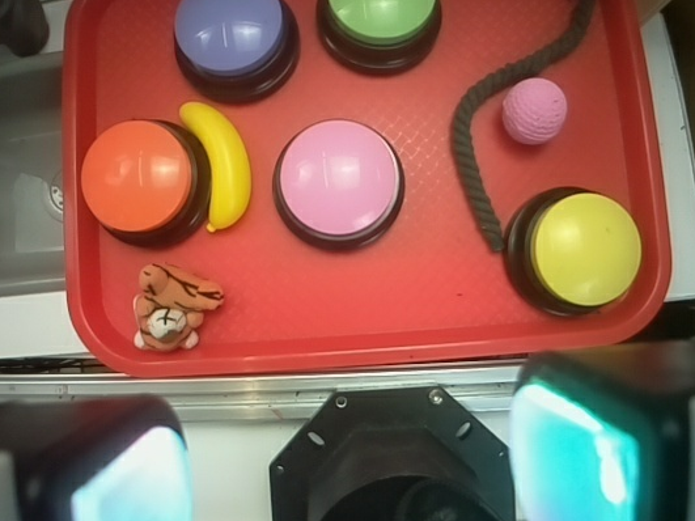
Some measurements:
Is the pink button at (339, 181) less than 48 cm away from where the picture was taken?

yep

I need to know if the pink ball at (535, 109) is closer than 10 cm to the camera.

nope

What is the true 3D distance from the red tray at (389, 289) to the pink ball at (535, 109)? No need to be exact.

16 cm

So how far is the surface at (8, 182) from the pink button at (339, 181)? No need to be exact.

27 cm

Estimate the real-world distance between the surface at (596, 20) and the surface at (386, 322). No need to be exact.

29 cm

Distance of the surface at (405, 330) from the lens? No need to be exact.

30 cm

